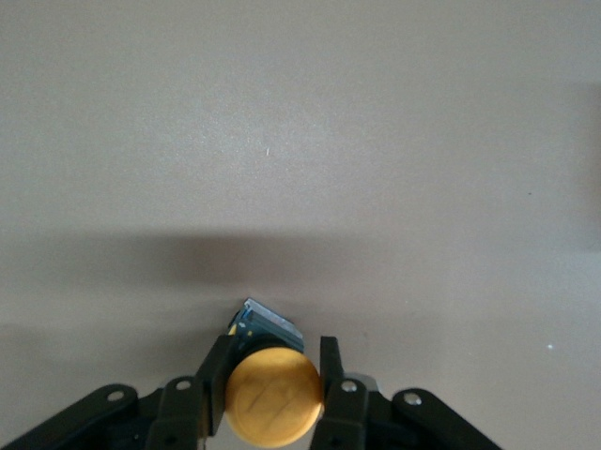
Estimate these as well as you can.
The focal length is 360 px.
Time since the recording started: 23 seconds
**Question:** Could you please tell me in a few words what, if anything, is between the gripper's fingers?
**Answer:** A round, yellow-orange object

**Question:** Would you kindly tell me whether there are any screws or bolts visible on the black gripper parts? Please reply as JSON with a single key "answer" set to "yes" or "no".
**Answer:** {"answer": "yes"}

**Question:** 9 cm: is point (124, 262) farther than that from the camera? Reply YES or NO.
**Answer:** YES

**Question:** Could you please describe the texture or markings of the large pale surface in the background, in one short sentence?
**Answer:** It looks mostly smooth and plain, with a few tiny specks.

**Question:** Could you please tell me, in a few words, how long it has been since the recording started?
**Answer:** 23 seconds

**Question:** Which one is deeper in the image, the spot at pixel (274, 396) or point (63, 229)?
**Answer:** point (63, 229)

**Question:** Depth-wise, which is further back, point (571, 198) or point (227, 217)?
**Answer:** point (571, 198)

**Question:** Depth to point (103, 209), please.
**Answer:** approximately 19.5 cm

